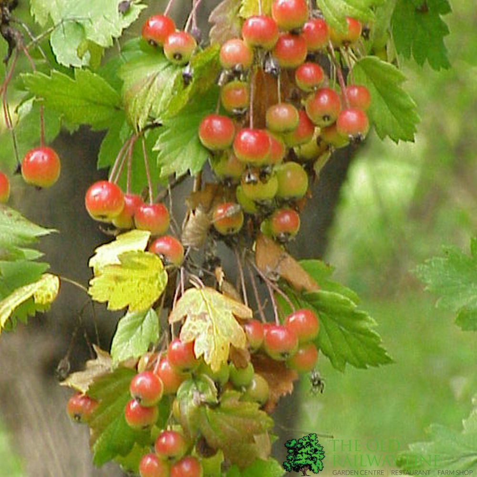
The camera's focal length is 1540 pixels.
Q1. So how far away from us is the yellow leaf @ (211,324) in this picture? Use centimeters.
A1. 53.9

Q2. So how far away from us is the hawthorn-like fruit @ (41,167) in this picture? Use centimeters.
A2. 58.5

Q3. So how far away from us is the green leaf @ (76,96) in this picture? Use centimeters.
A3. 58.0

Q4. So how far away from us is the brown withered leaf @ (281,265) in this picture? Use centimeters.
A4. 59.1

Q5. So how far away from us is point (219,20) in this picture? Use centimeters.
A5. 56.3

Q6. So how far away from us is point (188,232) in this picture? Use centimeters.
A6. 57.7

